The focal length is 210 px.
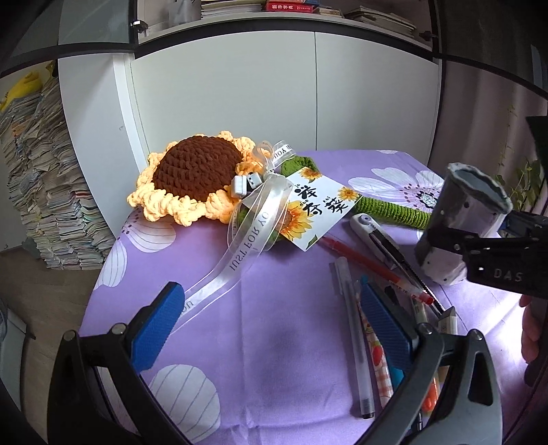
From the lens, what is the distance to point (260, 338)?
0.144 meters

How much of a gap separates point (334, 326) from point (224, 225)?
0.558 ft

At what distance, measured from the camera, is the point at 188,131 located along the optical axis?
1.740ft

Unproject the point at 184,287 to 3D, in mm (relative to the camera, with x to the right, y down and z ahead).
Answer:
(-87, 61, 182)

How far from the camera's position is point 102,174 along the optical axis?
48.1 centimetres

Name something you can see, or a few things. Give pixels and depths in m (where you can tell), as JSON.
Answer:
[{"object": "printed tag", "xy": [315, 209], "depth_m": 0.221}, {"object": "holder", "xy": [462, 219]}, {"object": "patterned pen", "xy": [377, 356], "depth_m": 0.115}]

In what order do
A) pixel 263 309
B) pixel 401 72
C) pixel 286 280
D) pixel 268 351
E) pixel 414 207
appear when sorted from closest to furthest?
pixel 268 351 → pixel 263 309 → pixel 286 280 → pixel 414 207 → pixel 401 72

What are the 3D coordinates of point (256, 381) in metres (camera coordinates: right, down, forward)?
(-0.013, 0.111, 0.116)

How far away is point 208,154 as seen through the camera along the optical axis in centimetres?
24.7

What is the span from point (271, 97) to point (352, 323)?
0.568m

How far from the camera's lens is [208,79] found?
0.445 metres

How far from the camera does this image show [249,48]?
0.406 metres

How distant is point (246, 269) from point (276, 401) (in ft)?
0.404

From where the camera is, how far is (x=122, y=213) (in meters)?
0.583

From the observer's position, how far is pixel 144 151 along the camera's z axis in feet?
1.696

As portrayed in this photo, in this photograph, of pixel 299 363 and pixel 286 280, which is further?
pixel 286 280

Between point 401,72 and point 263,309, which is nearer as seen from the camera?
point 263,309

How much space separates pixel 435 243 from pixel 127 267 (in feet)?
1.038
